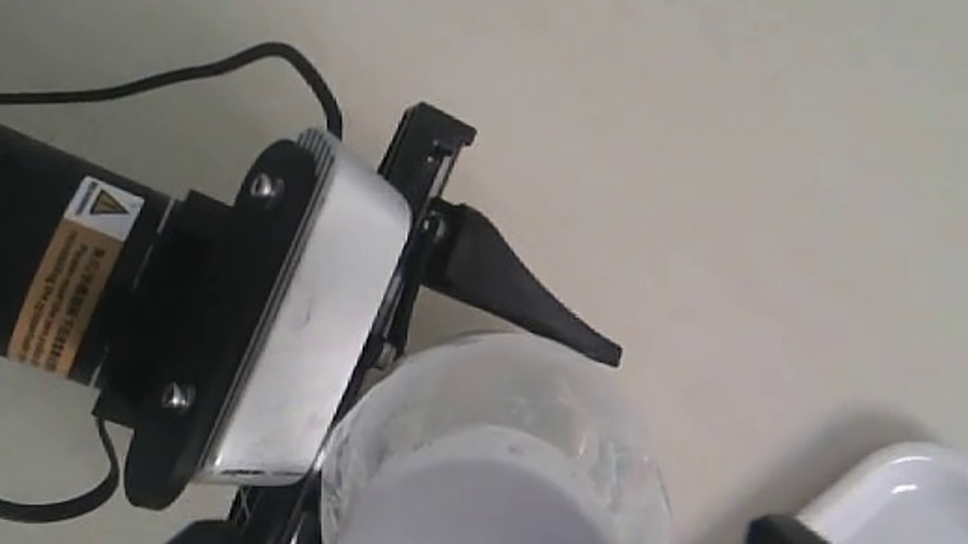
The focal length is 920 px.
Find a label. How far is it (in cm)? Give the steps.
Location: (81, 258)
Edge pixels: (33, 366), (112, 186)
Span in the image = √((112 - 33)² + (366 - 186)²) = 197 px
Physical span ≈ 5.2 cm
Distance = focal length × physical span / span in the image = 920 × 5.2 / 197 = 24.3 cm
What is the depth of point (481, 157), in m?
0.36
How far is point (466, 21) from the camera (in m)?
0.38
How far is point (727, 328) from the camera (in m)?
0.35
